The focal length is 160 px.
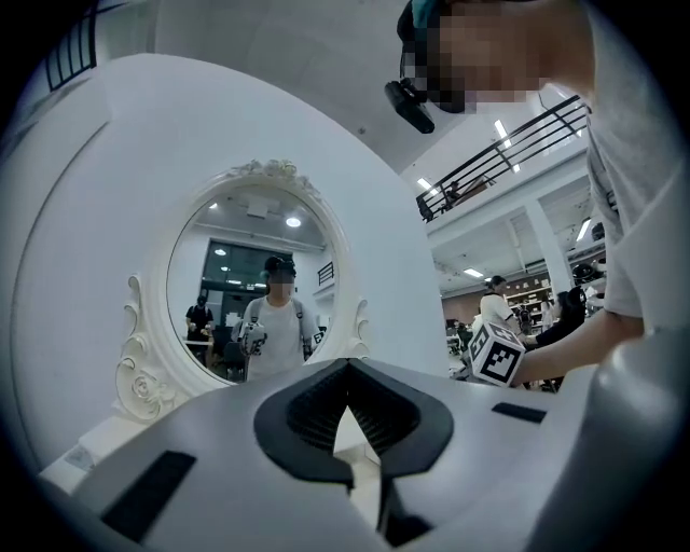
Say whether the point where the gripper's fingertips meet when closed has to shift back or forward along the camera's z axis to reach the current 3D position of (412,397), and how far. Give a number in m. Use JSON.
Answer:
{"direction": "back", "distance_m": 0.052}

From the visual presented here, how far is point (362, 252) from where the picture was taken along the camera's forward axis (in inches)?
22.55

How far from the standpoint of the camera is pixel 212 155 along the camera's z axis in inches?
14.08

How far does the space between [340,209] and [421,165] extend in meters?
4.701

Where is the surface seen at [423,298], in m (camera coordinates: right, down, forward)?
(0.386, 0.098, 0.740)

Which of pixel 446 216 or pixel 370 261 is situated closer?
pixel 370 261

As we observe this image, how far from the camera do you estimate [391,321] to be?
0.563m

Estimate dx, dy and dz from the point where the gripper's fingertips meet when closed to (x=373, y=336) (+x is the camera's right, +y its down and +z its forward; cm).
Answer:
(8.8, 13.5, 38.7)

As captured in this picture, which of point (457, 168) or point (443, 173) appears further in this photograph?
point (443, 173)

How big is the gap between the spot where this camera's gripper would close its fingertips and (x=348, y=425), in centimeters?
37.0

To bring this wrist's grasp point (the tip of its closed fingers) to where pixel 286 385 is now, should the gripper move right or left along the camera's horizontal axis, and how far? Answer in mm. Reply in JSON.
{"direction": "left", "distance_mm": 37}

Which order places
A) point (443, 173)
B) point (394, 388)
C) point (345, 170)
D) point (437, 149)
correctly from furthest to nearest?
point (443, 173)
point (437, 149)
point (345, 170)
point (394, 388)

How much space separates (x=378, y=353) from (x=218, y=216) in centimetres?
64.0

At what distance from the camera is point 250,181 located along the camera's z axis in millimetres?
415

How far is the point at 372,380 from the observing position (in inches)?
3.11

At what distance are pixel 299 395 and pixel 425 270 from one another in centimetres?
90.6

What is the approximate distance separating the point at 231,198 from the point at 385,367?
0.555 metres

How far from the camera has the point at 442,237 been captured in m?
2.707

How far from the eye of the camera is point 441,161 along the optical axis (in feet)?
11.197

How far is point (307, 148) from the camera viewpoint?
582mm

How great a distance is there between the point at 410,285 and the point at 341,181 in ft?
1.779

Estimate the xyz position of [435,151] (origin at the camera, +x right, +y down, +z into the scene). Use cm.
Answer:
(233.6, -323.8, 322.0)

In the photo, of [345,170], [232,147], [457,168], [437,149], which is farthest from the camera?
[437,149]

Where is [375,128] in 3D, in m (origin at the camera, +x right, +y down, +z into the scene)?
(0.780, -3.620, 3.094)

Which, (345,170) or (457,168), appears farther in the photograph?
(457,168)

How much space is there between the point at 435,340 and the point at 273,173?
3.180 feet

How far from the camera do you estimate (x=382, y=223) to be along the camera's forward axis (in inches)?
27.81
